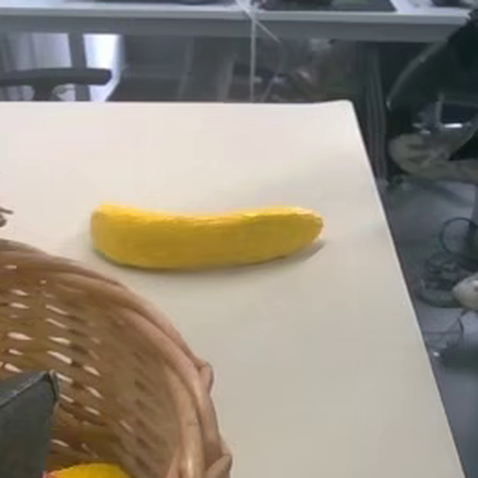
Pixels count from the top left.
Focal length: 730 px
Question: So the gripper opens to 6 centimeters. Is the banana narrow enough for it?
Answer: yes

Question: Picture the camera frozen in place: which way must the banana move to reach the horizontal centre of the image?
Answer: right

